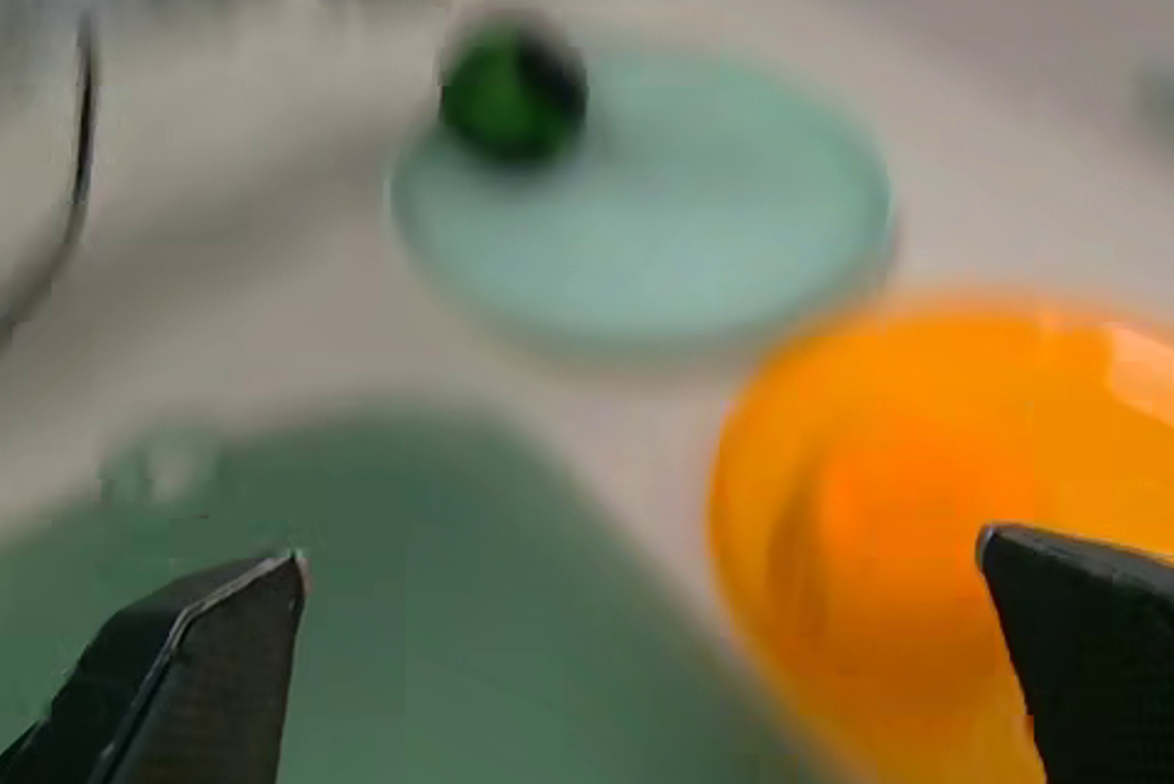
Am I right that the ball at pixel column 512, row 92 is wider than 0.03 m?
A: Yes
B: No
A
